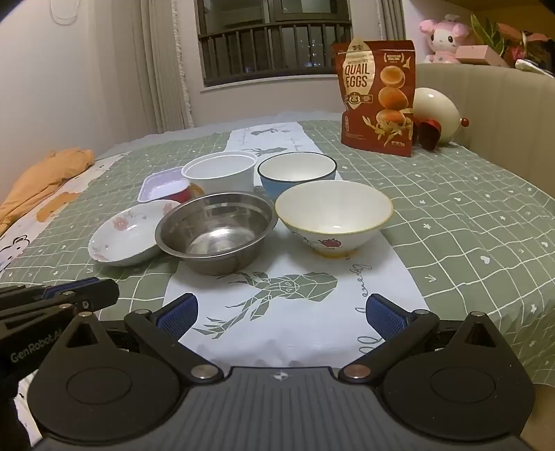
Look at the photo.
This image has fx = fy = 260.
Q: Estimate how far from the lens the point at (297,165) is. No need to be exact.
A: 49 centimeters
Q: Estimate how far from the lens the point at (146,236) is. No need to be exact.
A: 41 centimeters
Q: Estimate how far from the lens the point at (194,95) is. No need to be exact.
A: 210 centimeters
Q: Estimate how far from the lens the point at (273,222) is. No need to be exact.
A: 31 centimeters
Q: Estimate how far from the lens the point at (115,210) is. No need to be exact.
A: 53 centimeters
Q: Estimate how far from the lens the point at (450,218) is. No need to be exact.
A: 37 centimeters
